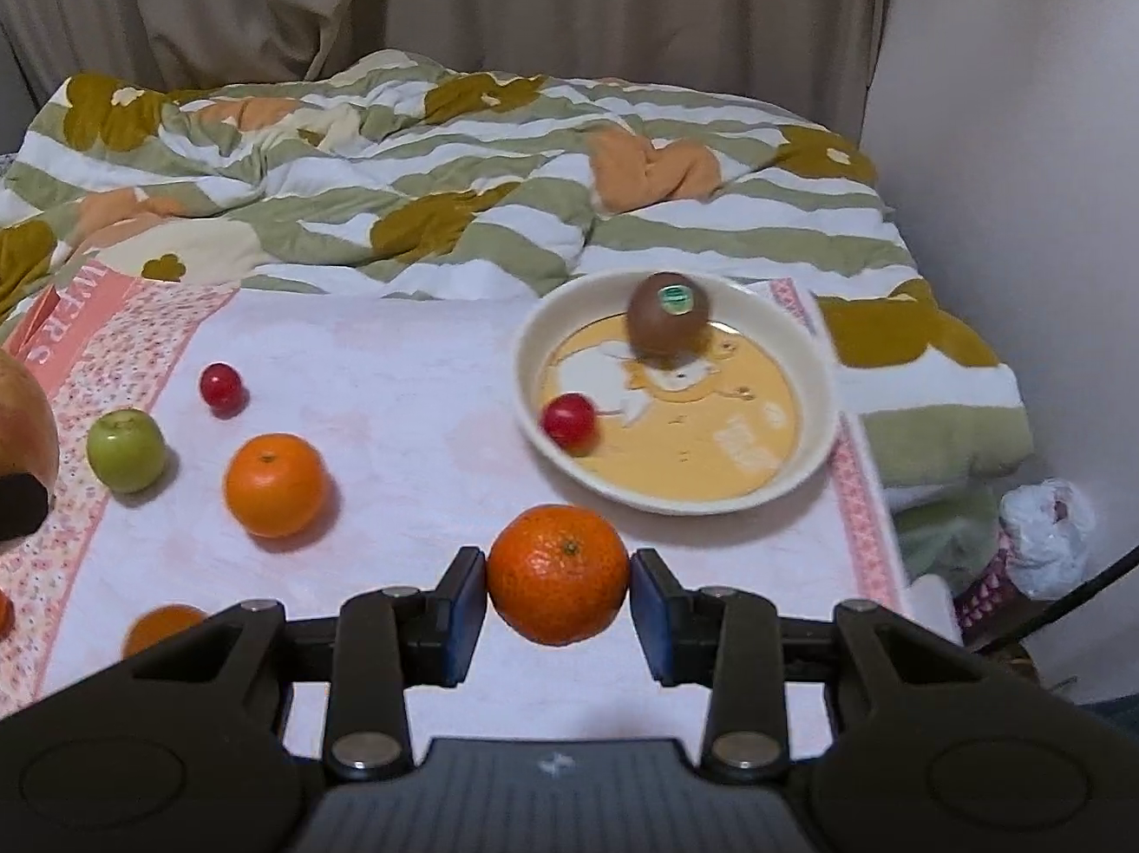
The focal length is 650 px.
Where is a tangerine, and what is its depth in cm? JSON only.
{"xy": [558, 575], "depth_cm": 13.4}
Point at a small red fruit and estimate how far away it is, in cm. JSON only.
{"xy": [567, 422], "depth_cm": 35.3}
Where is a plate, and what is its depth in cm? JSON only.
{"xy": [811, 446], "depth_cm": 34.9}
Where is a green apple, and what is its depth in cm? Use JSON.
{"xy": [126, 448], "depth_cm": 32.0}
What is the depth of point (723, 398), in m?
0.398
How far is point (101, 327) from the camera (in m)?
0.452
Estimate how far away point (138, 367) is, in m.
0.417
